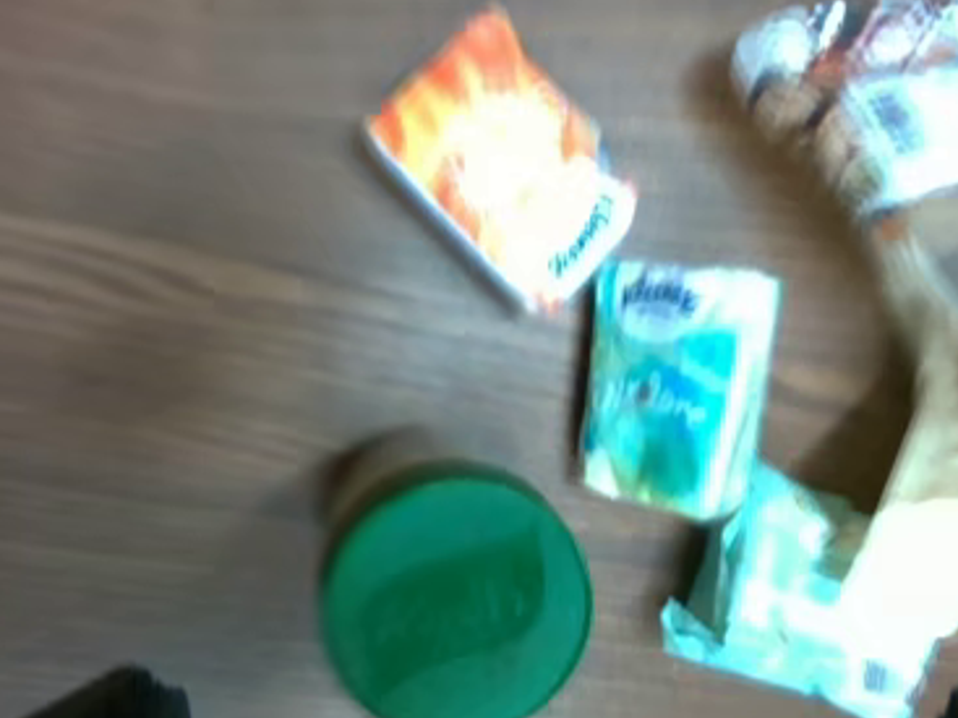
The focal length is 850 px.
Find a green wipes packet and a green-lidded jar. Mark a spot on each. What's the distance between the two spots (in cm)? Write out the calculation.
Green wipes packet: at (685, 317), depth ~ 25.1 cm
Green-lidded jar: at (458, 599), depth ~ 20.2 cm
Gap in the image plane ~ 9.5 cm
Depth gap = 25.1 - 20.2 = 4.9 cm
Total distance = sqrt(gap in the image plane**2 + depth gap**2) = sqrt(9.5**2 + 4.9**2) = 10.7 cm
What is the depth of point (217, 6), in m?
0.252
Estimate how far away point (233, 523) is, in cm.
27.0
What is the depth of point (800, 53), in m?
0.257
